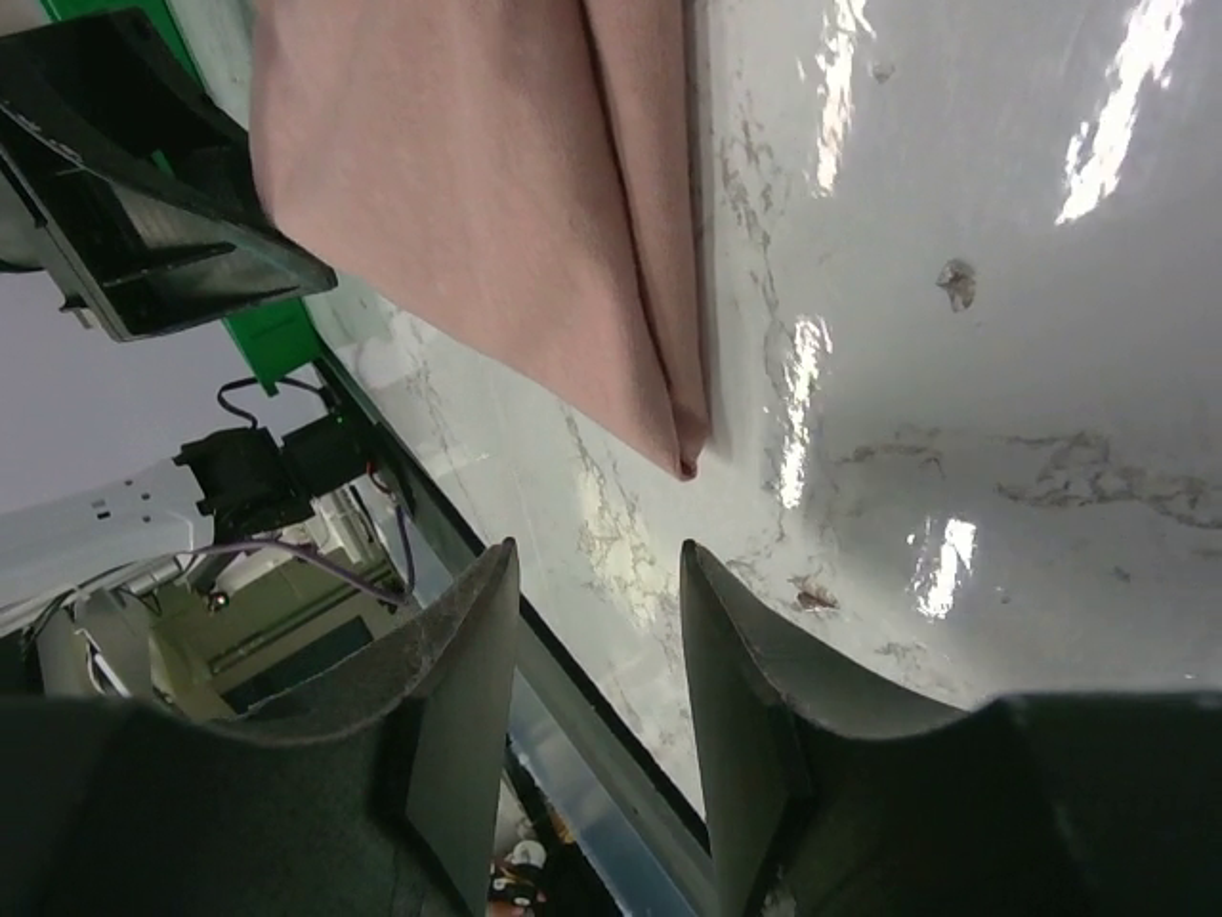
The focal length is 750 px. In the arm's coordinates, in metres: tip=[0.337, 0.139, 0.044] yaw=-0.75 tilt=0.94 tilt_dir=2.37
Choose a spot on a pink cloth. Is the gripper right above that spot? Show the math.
Pink cloth: at (478, 153)
Going straight down, the gripper lands at: (738, 477)
Error right in the image ~ -0.060 m
Error up in the image ~ 0.056 m
Image right, in the arm's axes = (cos(yaw), sin(yaw)) = (cos(-0.75), sin(-0.75)) = (0.732, -0.682)
Image up, in the arm's axes = (-sin(yaw), cos(yaw)) = (0.682, 0.732)
Move = error right * image right + error up * image up = -0.060 * (0.732, -0.682) + 0.056 * (0.682, 0.732) = (-0.006, 0.082) m
Goal = tip + move = (0.337, 0.139) + (-0.006, 0.082) = (0.331, 0.221) m
Length of the move = sqrt((-0.006)**2 + 0.082**2) = 0.082 m
Lined up (within 0.02 m)? 0.082 >= 0.02, so no
